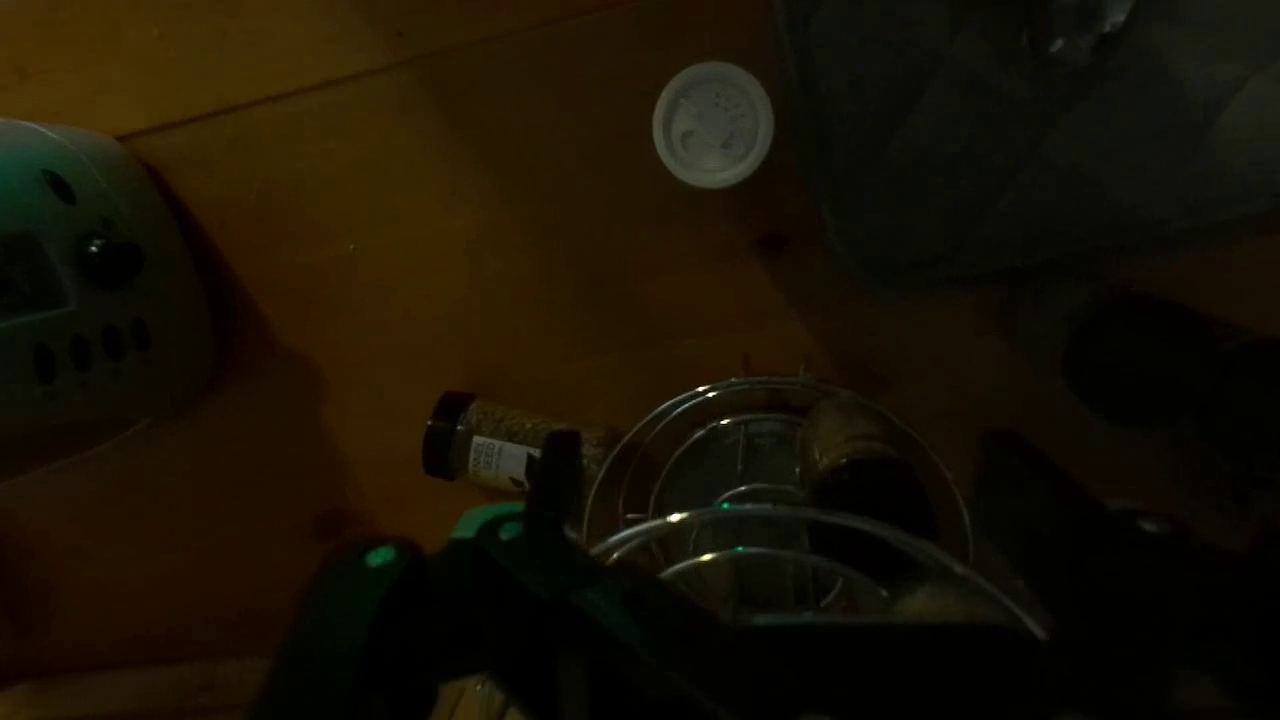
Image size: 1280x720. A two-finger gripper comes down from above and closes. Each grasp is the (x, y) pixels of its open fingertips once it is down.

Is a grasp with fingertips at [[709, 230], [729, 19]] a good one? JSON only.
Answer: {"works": true}

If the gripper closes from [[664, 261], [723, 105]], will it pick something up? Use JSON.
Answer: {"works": false, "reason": "finger_hits_object"}

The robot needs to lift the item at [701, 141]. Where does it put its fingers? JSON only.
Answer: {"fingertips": [[687, 207], [753, 45]]}

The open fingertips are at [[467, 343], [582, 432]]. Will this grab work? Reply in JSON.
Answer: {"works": false, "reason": "slips"}

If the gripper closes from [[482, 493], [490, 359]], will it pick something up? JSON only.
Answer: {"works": true}

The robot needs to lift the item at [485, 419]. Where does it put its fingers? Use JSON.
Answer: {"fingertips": [[477, 494], [508, 369]]}

